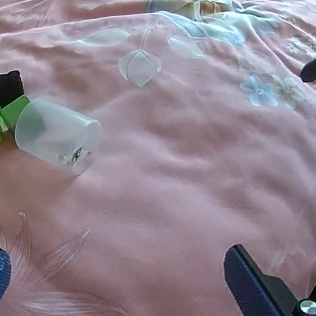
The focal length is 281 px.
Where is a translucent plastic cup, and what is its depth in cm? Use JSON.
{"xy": [58, 136], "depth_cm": 20.8}
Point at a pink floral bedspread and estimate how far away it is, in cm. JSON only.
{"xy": [116, 199], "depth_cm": 21.1}
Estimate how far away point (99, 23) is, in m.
0.34
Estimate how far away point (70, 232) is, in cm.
19.8
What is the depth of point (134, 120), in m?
0.26
